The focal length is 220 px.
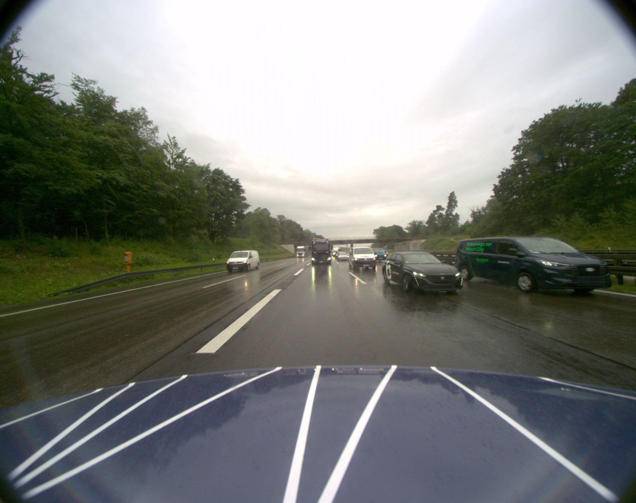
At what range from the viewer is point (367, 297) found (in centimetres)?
805

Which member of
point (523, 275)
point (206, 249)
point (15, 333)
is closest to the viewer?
point (15, 333)

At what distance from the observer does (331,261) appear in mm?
28416

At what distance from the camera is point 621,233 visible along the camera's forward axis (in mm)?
27965

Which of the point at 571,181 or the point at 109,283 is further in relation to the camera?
the point at 571,181

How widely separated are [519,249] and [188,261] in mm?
26725

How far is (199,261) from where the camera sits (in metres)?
26.0

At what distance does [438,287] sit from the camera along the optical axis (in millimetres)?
7402

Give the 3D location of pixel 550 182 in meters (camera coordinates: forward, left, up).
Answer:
(42.10, -43.56, 13.39)

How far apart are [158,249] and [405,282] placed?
26.0m

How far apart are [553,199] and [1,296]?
224 feet

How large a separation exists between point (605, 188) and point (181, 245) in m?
65.5

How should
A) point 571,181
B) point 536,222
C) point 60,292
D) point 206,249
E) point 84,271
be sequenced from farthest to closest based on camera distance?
point 536,222 > point 571,181 > point 206,249 > point 84,271 > point 60,292

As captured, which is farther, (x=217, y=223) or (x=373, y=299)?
(x=217, y=223)

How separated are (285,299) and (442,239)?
82.5m

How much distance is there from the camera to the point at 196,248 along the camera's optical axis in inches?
1245

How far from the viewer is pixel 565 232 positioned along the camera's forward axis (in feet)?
114

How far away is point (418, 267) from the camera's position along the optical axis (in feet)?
27.8

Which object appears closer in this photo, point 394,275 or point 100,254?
point 394,275

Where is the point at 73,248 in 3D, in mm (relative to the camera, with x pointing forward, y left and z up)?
(14995, 16492, 366)

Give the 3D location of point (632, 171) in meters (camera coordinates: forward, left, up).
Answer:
(32.30, -45.27, 11.90)

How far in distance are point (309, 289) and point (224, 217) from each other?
35454 millimetres

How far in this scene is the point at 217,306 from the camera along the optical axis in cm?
727
